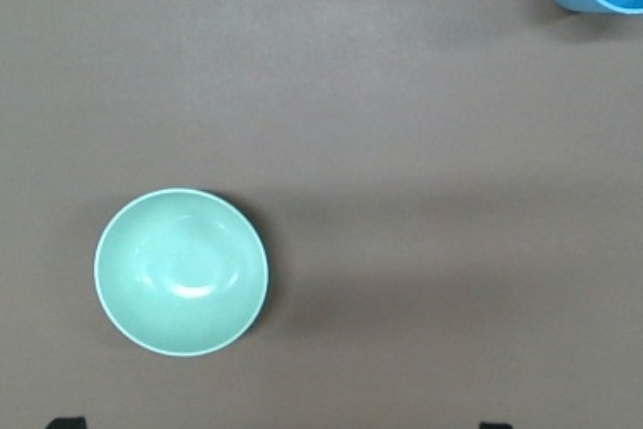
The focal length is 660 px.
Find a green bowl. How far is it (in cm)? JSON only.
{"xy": [182, 262], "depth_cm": 56.0}
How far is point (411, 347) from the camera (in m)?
0.574
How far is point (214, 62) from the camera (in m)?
0.540
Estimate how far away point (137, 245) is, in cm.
54.4
